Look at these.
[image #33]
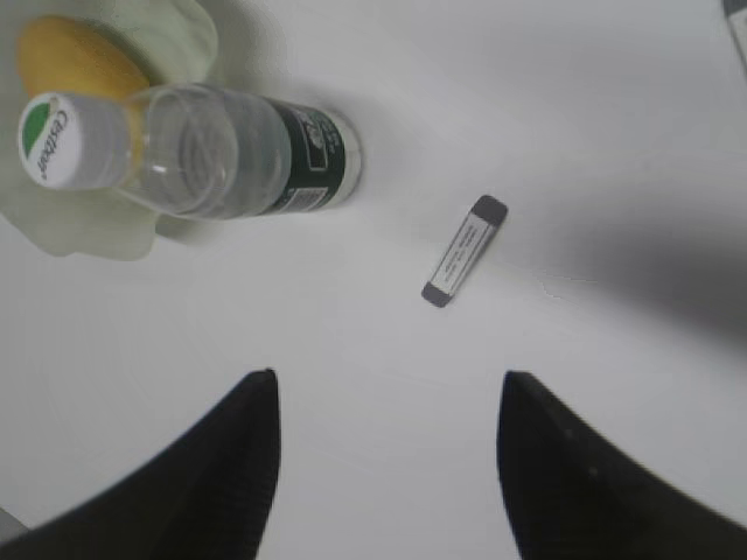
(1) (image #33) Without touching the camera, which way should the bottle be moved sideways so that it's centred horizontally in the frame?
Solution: right
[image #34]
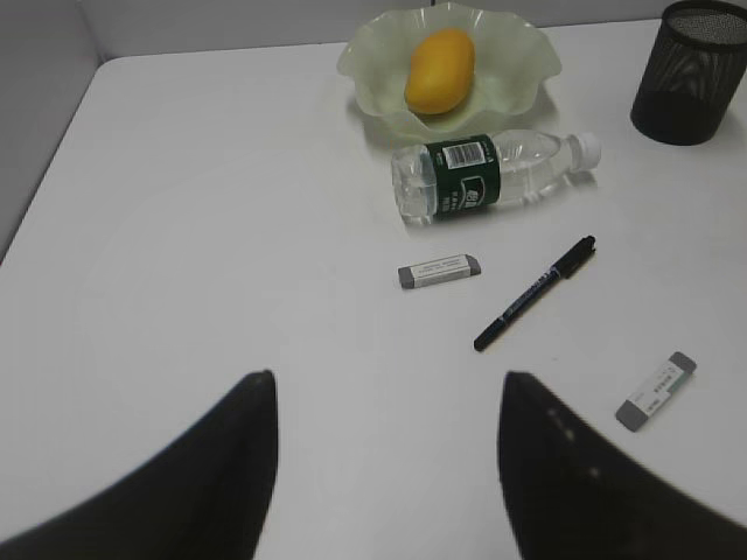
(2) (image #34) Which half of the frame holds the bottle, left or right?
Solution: right
